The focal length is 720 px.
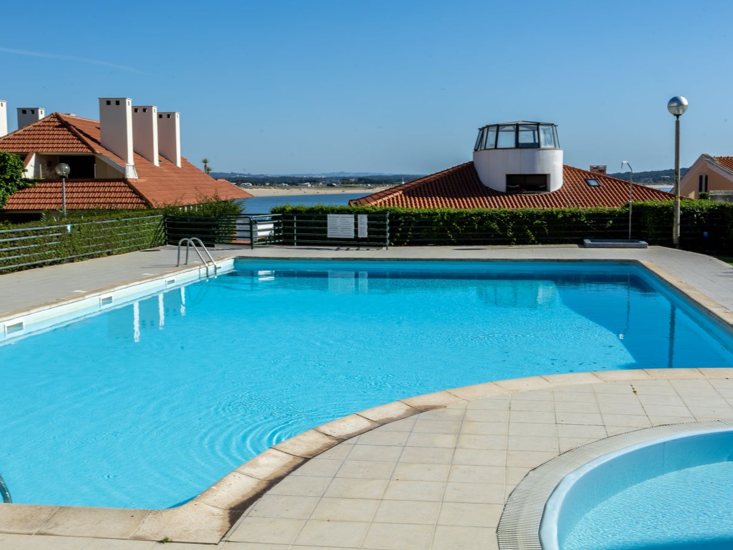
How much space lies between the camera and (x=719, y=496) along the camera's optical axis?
17.7 feet

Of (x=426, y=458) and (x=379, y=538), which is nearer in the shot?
(x=379, y=538)

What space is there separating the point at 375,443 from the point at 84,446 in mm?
3212

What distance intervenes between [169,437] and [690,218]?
1828 centimetres

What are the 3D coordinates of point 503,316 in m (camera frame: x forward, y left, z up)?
(13.33, -2.54, -0.78)

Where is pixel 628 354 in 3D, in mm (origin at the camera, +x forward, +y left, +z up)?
(10434, -3804, -1150)

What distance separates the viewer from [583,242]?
21756 mm

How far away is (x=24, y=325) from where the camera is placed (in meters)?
11.8

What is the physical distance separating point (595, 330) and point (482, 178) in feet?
63.5

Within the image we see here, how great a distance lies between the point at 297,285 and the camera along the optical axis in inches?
675

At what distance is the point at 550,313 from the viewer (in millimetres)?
13517

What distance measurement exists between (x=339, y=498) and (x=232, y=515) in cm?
69

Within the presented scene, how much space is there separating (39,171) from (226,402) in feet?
80.6

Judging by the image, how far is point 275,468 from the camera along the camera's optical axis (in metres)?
5.30

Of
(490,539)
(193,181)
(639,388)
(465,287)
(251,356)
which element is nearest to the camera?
(490,539)

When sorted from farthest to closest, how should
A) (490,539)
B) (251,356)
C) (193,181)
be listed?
1. (193,181)
2. (251,356)
3. (490,539)

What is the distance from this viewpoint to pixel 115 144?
3073 centimetres

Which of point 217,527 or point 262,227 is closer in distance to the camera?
point 217,527

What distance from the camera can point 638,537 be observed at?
4.83 metres

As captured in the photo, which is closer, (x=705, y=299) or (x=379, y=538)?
(x=379, y=538)

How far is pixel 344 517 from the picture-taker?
4.43m

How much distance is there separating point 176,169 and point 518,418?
32511 mm

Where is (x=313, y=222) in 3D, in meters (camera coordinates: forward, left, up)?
(22.85, 1.67, 1.65)
